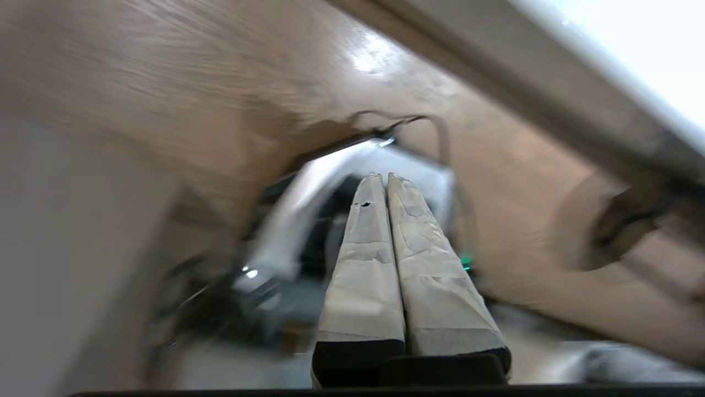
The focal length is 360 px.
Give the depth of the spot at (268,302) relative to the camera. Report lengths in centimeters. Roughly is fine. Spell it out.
ninety-three centimetres

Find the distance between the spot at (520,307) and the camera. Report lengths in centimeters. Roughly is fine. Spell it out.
one hundred fifty-five centimetres

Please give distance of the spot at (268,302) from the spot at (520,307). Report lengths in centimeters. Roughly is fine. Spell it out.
one hundred fourteen centimetres

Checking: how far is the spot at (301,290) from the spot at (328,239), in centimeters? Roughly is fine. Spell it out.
fifteen centimetres

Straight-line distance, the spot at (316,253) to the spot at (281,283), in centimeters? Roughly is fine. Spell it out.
twelve centimetres

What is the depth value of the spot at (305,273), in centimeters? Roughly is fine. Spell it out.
ninety-four centimetres

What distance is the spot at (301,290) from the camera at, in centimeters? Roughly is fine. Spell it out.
ninety-four centimetres

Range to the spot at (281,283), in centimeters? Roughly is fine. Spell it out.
ninety-three centimetres

